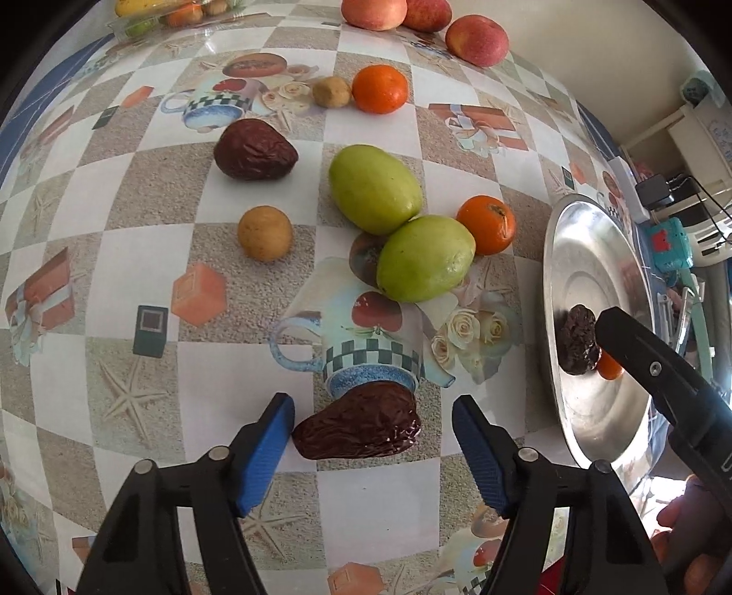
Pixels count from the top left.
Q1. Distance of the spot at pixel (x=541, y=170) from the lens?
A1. The depth is 7.8 inches.

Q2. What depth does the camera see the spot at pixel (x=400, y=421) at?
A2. That's 3.9 inches.

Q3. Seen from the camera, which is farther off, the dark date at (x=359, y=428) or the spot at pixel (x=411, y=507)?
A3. The spot at pixel (x=411, y=507), I'd say.

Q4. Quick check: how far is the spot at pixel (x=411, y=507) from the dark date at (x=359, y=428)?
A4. It comes to 2.8 inches.

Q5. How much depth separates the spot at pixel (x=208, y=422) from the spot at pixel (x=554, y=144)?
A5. The spot at pixel (x=554, y=144) is 4.1 inches farther back.

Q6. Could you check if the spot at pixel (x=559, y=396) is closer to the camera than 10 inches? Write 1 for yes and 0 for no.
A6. 1

